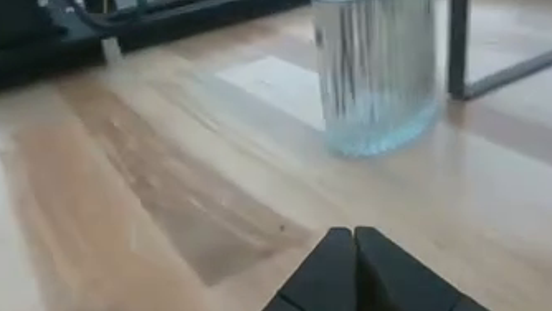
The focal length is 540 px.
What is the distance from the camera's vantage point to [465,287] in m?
0.149

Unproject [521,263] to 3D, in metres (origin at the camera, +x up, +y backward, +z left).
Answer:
(-0.032, -0.153, -0.072)

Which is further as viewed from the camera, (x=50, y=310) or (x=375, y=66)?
(x=375, y=66)

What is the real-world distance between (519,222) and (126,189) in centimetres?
15.3

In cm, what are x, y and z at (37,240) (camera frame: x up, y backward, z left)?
(-3.2, -20.2, 8.8)

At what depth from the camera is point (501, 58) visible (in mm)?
301

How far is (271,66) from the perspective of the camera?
1.130ft

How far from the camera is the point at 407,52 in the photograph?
0.735 feet

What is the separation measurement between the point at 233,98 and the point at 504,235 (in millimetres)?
177

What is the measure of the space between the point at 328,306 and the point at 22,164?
9.17 inches

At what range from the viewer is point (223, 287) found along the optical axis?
0.540ft

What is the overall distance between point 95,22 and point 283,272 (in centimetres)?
30.7

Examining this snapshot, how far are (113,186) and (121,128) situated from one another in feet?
0.210

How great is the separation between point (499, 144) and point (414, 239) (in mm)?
73

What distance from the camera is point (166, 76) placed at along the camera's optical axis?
355 mm

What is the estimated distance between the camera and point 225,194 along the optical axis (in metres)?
0.212

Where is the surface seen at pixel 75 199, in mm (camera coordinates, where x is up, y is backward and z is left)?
(-18, -225, 83)

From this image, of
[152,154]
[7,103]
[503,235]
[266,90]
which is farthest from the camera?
[7,103]

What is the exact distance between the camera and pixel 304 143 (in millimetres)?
243

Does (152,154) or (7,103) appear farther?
(7,103)

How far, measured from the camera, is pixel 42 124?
0.305 metres

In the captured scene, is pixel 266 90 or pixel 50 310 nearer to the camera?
pixel 50 310

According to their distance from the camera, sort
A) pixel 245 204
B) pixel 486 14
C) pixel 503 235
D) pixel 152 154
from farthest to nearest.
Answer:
pixel 486 14, pixel 152 154, pixel 245 204, pixel 503 235
